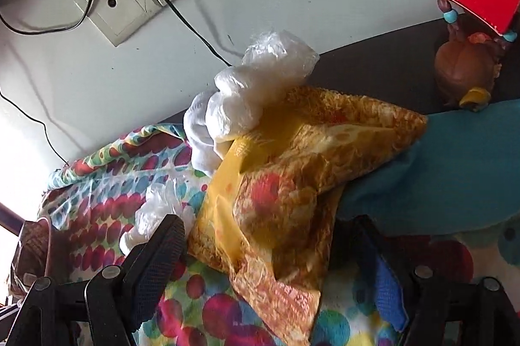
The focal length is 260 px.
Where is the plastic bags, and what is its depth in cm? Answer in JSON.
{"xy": [254, 90], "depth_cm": 13.1}
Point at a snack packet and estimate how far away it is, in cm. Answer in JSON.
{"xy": [289, 183], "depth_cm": 10.0}
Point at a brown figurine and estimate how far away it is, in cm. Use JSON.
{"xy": [465, 64], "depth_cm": 11.1}
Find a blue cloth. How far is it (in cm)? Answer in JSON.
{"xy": [480, 158], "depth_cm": 10.7}
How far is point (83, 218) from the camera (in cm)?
30.7
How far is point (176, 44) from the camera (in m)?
0.257
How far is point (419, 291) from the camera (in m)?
0.062
